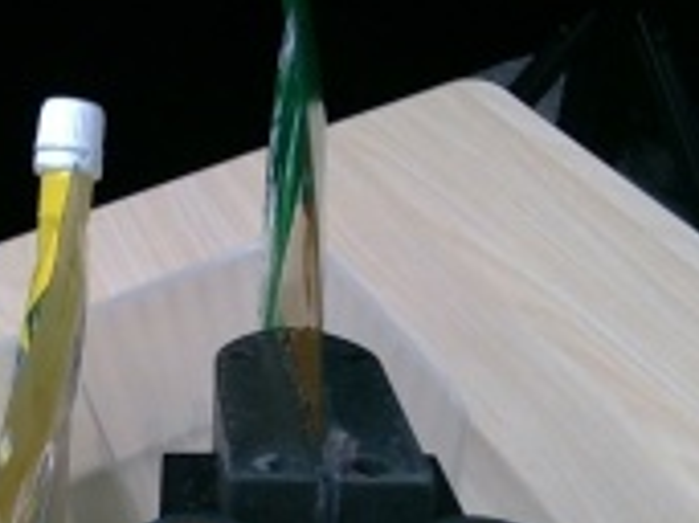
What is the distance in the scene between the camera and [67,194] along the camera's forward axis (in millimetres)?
250

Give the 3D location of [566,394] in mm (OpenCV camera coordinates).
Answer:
(102, 65, 447)

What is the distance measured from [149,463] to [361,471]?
353 mm

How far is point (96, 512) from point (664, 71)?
126.6cm

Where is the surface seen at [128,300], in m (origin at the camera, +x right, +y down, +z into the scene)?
(-0.095, 0.016, 0.374)

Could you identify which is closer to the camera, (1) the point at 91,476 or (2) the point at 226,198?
(1) the point at 91,476

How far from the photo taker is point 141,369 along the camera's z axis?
0.397 m

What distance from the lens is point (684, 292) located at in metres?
0.498

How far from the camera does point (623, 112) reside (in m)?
1.568

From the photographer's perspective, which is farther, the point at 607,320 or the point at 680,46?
the point at 680,46

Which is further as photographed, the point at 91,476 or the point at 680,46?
the point at 680,46

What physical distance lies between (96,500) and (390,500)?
35.3 cm

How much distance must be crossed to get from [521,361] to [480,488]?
0.081 metres

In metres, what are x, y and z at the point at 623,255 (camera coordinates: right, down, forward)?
(0.147, -0.002, 0.520)

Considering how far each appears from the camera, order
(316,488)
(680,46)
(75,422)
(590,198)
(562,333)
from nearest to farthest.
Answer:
(316,488), (75,422), (562,333), (590,198), (680,46)

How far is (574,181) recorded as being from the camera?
1.870ft

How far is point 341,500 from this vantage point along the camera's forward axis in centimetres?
7.6

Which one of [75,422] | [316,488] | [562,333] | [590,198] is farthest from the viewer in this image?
[590,198]

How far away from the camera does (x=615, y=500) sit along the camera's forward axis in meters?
0.403

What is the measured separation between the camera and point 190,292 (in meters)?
0.390

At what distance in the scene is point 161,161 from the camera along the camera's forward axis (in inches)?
46.24

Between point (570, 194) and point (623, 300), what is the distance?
9.0cm

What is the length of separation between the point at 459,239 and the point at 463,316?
62mm
